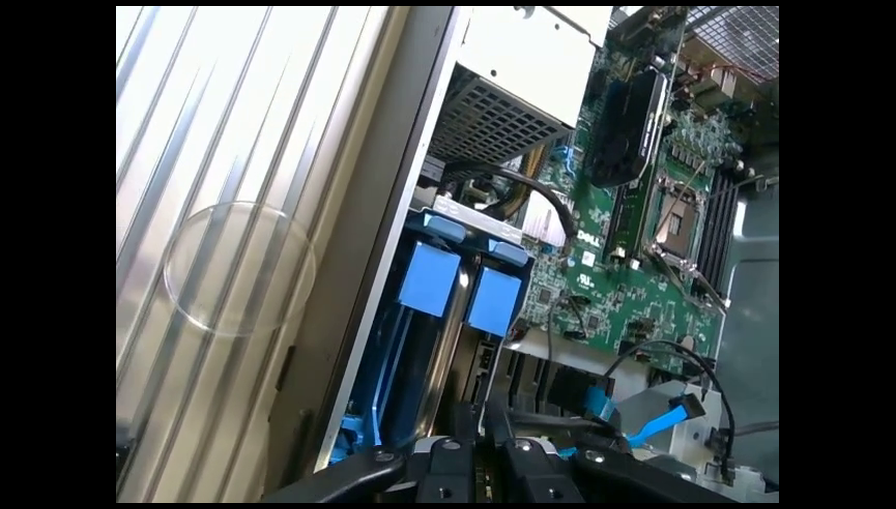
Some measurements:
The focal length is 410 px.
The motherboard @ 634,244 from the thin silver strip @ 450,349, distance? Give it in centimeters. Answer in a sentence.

The estimated distance from the thin silver strip @ 450,349 to the motherboard @ 634,244 is 24.8 cm.

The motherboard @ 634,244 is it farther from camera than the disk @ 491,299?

yes

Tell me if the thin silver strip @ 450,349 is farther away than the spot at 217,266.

no

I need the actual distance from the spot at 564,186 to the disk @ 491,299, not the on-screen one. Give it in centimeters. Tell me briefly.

The spot at 564,186 and the disk @ 491,299 are 22.2 cm apart.

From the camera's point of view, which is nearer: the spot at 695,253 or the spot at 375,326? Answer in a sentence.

Out of the spot at 695,253 and the spot at 375,326, closest to the camera is the spot at 375,326.

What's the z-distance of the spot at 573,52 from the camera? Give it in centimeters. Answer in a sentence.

The estimated depth of the spot at 573,52 from the camera is 18.8 cm.

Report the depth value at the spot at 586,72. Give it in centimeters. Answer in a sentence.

The estimated depth of the spot at 586,72 from the camera is 19.1 cm.

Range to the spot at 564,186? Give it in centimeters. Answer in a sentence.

The spot at 564,186 lies at roughly 36.6 cm from the camera.

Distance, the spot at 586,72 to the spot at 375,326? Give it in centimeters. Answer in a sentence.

A string stretched from the spot at 586,72 to the spot at 375,326 would measure 15.6 cm.

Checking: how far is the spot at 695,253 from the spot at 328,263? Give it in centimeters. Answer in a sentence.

Between the spot at 695,253 and the spot at 328,263, the distance is 38.2 cm.

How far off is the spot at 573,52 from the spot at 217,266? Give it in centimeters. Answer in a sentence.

Between the spot at 217,266 and the spot at 573,52, the distance is 25.9 cm.

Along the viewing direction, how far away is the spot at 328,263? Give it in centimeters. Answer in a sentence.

In camera coordinates, the spot at 328,263 has a depth of 25.9 cm.

